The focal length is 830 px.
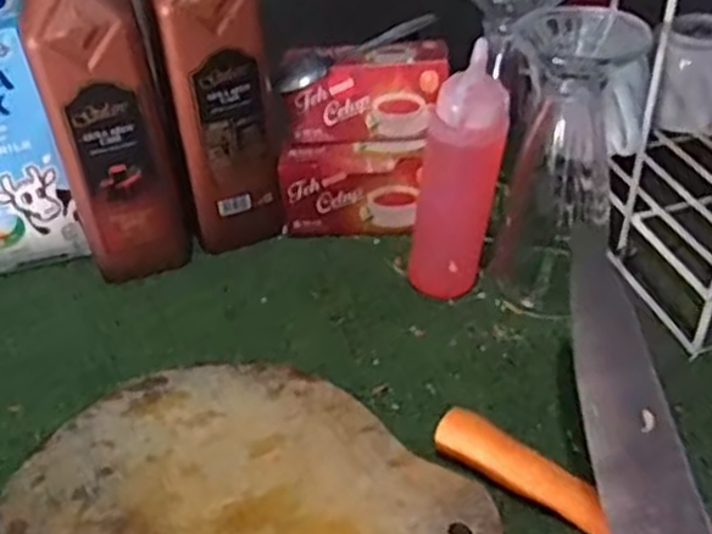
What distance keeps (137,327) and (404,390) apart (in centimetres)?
19.7

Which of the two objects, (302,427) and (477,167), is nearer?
(302,427)

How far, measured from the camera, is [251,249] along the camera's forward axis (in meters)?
0.641

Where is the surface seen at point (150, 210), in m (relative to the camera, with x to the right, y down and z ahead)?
(-0.149, -0.041, 0.590)

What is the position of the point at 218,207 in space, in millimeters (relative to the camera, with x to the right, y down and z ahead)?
(-104, -45, 620)

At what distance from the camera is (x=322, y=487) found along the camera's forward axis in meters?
0.453

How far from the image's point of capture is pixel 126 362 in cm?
55.7

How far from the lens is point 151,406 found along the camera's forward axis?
1.645 feet

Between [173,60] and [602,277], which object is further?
[173,60]

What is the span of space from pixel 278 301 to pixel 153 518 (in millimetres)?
193

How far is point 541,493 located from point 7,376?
0.356 m

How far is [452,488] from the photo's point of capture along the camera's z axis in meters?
0.449

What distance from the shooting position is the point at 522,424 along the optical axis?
0.505 metres

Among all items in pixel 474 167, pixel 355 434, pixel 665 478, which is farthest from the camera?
pixel 474 167

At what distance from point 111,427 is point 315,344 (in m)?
0.145

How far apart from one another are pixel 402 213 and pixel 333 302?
88 millimetres

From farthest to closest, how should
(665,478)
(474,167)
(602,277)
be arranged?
(474,167), (602,277), (665,478)

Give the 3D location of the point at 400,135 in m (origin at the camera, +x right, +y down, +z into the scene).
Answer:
(0.033, -0.098, 0.622)

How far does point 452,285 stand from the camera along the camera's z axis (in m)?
0.578

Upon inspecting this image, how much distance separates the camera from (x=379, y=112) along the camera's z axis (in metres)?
0.619

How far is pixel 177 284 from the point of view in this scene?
61.7 centimetres

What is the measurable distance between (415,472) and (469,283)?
0.165 m

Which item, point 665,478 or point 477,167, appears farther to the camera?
point 477,167
